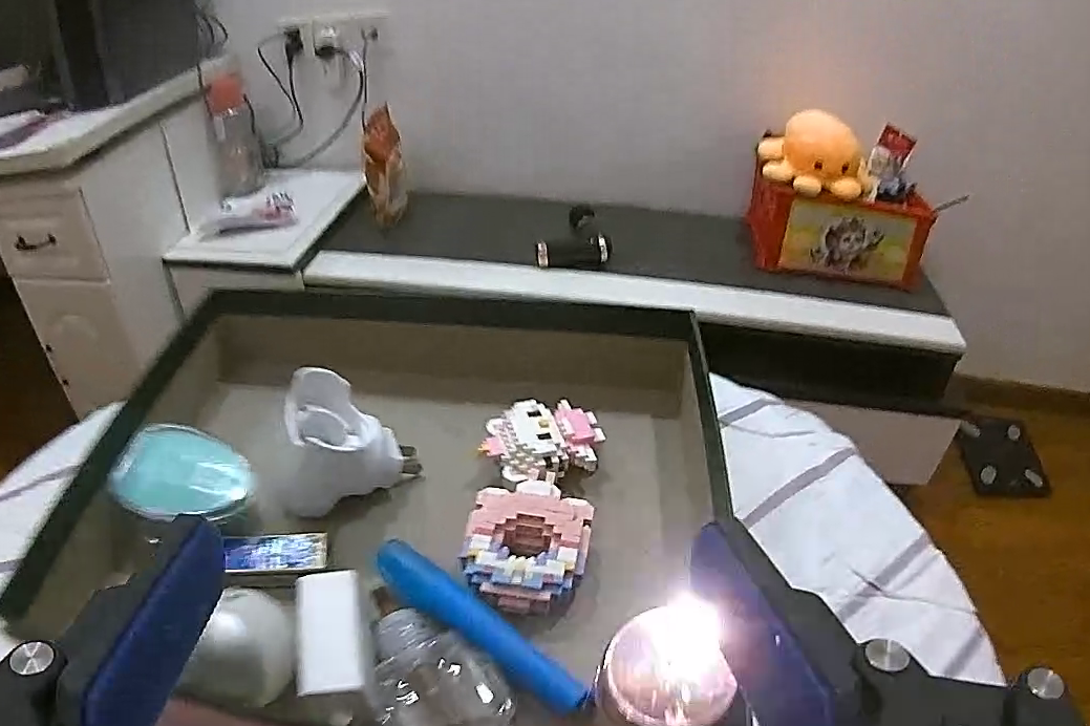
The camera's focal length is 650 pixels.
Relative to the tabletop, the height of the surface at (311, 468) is 1.5 in.
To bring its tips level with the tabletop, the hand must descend 5.4 in.
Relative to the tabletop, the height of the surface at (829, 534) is 0.0 in.
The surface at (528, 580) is 0.9 in above the tabletop.
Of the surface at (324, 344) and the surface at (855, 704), the surface at (855, 704) is higher.
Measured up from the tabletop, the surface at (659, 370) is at 0.8 in.
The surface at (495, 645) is 1.0 in above the tabletop.
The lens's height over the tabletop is 9.7 in.
